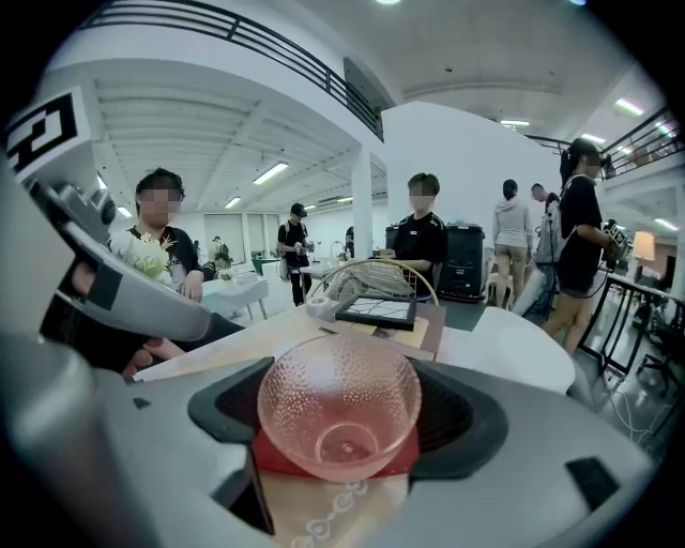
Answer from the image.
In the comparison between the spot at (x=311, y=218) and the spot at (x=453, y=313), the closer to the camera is the spot at (x=453, y=313).
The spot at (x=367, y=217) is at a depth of 2.28 m.
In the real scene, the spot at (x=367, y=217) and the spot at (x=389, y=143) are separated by 1.66 m, point to point.
